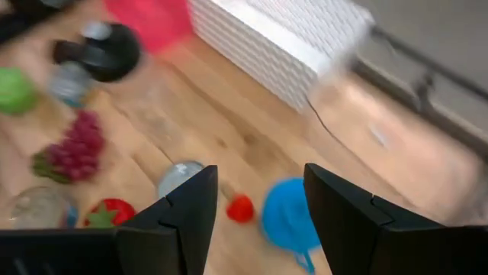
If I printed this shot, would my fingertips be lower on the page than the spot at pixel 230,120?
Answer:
yes
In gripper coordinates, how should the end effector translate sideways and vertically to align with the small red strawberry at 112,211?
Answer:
18.5 centimeters left, then 15.5 centimeters down
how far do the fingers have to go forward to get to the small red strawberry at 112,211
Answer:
17.8 centimeters
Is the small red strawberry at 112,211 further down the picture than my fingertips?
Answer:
yes
